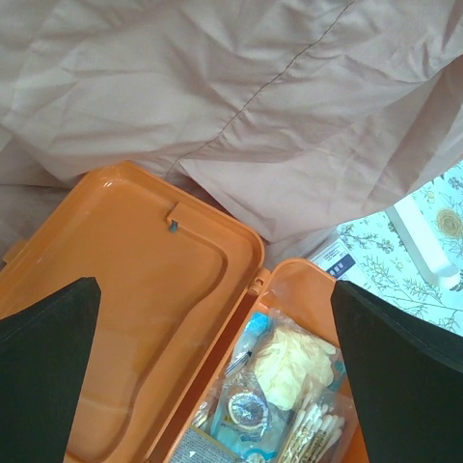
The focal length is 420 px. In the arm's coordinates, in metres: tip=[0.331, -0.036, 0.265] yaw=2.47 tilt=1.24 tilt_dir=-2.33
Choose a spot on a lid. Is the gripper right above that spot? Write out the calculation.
Lid: pixel (171, 256)
Going straight down, the gripper lands at: (166, 339)
Gap right in the image ≈ 0.002 m
Gap up in the image ≈ 0.065 m
Image right, in the arm's axes = (cos(yaw), sin(yaw)) = (cos(2.47), sin(2.47)) = (-0.783, 0.622)
Image up, in the arm's axes = (-sin(yaw), cos(yaw)) = (-0.622, -0.783)
Move = gap right × image right + gap up × image up = 0.002 × (-0.783, 0.622) + 0.065 × (-0.622, -0.783) = (-0.042, -0.050) m
Target = tip + move = (0.331, -0.036) + (-0.042, -0.050) = (0.289, -0.086) m
Length of the move = √((-0.042)² + (-0.050)²) = 0.065 m
Lined up (within 0.02 m)? 0.065 ≥ 0.02, so no
